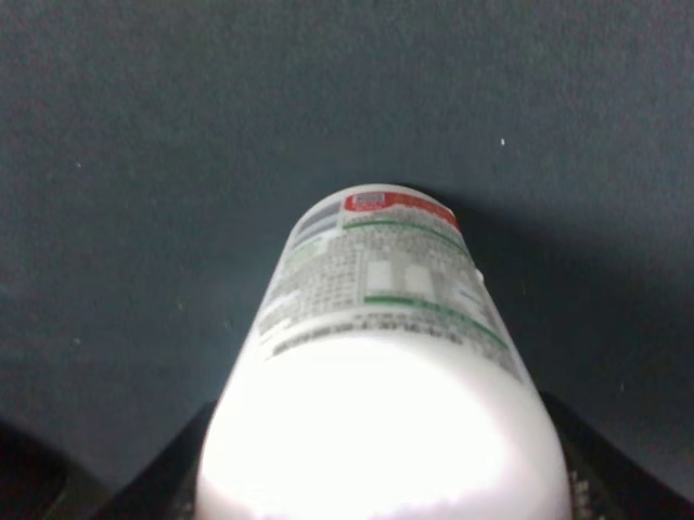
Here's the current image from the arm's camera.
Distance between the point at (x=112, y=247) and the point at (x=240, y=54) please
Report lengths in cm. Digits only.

6.9

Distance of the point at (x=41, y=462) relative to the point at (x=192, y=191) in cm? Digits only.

10.8

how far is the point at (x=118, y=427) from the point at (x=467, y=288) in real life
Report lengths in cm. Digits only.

14.9

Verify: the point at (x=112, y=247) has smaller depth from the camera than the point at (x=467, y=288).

Nope

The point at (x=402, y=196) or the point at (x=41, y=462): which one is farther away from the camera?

point at (x=41, y=462)

